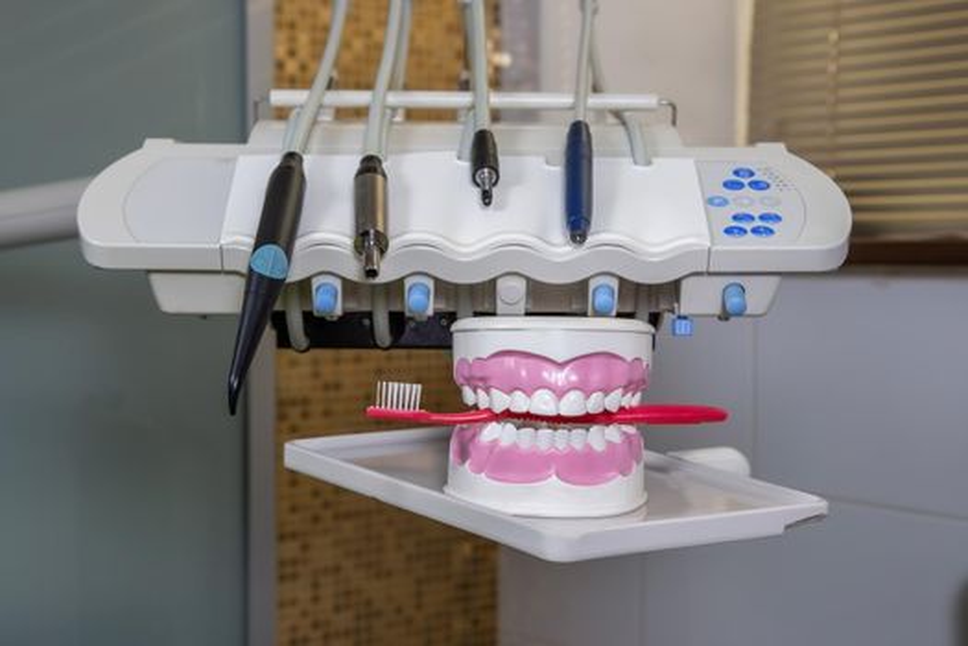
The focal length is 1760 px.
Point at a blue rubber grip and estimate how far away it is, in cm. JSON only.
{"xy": [578, 179], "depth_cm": 103.8}
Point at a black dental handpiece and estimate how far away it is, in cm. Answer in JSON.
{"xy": [268, 264], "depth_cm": 97.3}
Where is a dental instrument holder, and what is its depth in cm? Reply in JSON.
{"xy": [478, 263], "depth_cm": 103.0}
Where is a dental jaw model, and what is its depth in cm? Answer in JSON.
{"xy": [550, 392], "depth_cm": 101.8}
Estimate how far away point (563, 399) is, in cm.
101.7
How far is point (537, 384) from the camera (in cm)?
101.9
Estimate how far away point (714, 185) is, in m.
1.072
